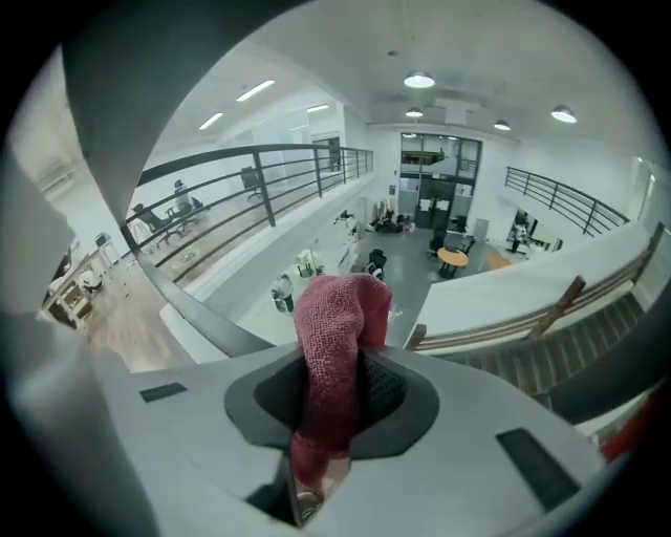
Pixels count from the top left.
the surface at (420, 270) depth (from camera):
5.088 m
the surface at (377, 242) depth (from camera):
6.755 m
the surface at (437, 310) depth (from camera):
1.939 m
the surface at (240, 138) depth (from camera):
4.440 m
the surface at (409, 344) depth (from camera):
2.488 m
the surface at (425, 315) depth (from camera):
2.094 m
